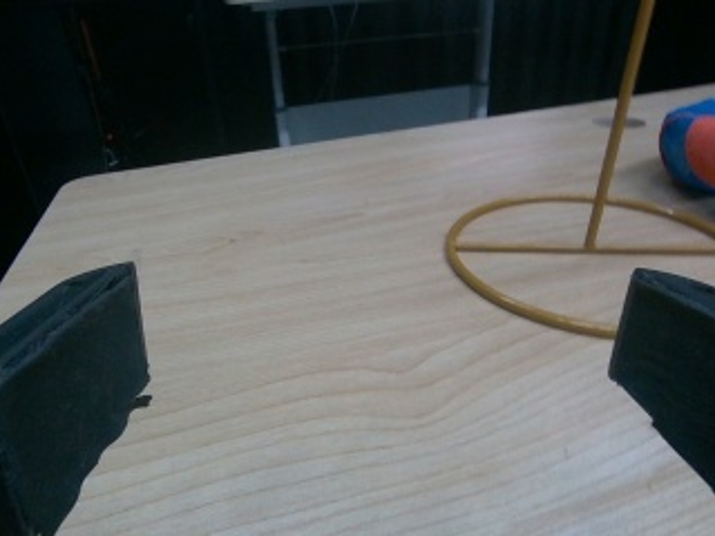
[INFO] farther from viewpoint the spot at <168, 81> vs the spot at <39, 164>: The spot at <168, 81>.
[INFO] the spot at <405, 369> depth estimate: 20.6 cm.
[INFO] closer to camera (the spot at <342, 409> vs the spot at <367, 79>): The spot at <342, 409>.
[INFO] the spot at <208, 278> vs the spot at <418, 108> closest: The spot at <208, 278>.
